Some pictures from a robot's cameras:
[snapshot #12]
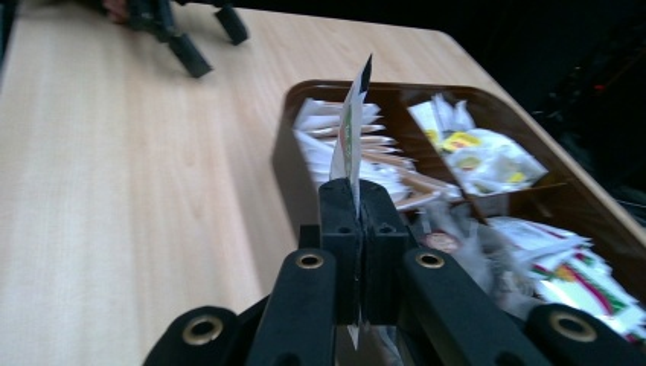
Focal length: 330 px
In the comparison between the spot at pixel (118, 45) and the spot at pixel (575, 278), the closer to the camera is the spot at pixel (575, 278).
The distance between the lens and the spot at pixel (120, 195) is 23 cm.
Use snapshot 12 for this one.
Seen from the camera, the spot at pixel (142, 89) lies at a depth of 30 cm.
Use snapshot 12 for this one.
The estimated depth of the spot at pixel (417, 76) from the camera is 46 cm.
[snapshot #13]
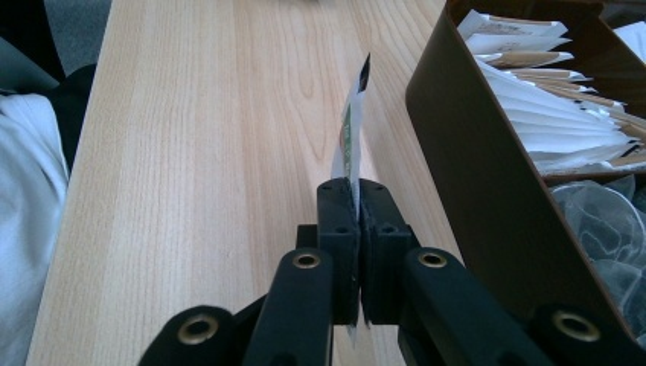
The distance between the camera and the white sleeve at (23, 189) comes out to 17 cm.
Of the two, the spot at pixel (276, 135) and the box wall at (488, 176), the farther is the spot at pixel (276, 135).
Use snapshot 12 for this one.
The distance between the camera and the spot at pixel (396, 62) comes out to 47 cm.
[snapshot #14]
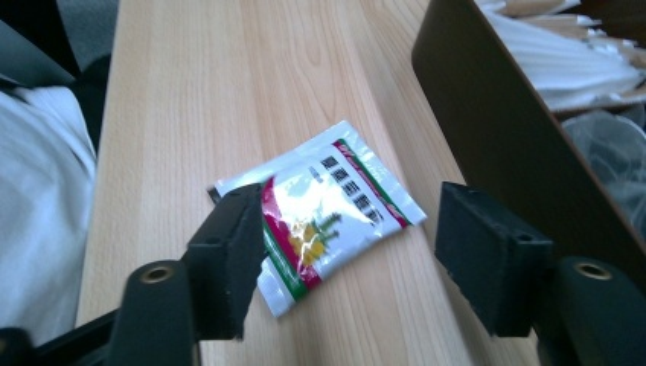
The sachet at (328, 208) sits 16 cm from the camera.
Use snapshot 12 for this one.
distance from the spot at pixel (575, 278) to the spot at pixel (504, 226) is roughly 6 cm
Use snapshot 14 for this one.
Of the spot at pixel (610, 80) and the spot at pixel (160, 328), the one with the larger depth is the spot at pixel (610, 80).
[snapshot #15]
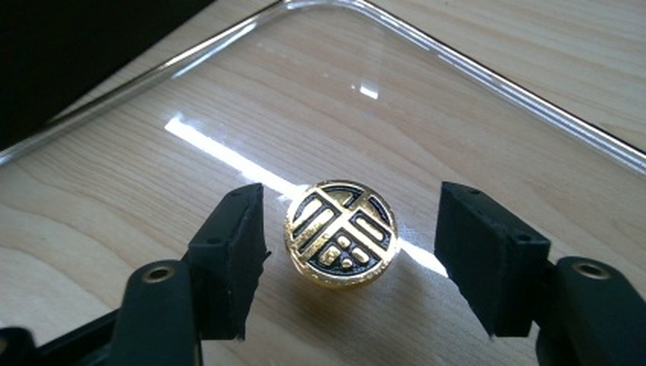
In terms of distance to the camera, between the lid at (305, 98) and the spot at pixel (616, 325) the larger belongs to the lid at (305, 98).
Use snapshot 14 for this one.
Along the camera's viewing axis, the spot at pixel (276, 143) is 18 cm out.
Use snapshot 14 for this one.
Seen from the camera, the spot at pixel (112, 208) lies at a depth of 16 cm.
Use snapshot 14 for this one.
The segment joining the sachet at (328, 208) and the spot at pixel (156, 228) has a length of 8 cm.
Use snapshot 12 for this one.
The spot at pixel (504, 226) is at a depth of 28 cm.
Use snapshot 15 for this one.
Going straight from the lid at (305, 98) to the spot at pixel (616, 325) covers 14 cm.
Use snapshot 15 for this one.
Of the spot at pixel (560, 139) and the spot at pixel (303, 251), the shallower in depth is the spot at pixel (303, 251).
